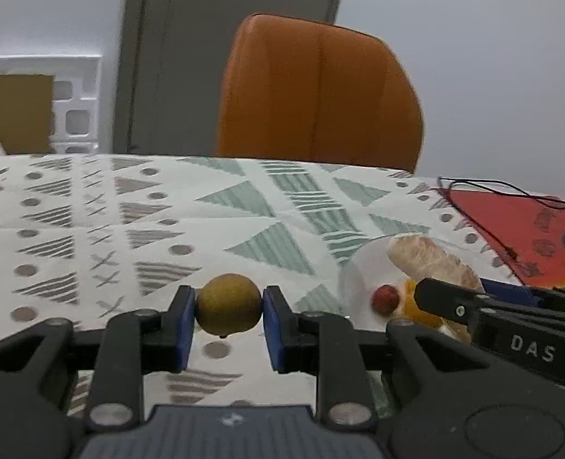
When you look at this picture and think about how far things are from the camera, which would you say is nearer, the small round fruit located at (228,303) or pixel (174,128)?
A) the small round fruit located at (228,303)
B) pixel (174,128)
A) the small round fruit located at (228,303)
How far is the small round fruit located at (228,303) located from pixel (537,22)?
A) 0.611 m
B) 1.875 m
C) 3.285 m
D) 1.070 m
D) 1.070 m
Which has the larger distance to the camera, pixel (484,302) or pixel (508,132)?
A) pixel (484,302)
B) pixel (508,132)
B) pixel (508,132)
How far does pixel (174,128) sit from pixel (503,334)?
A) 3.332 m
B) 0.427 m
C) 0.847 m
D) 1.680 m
D) 1.680 m
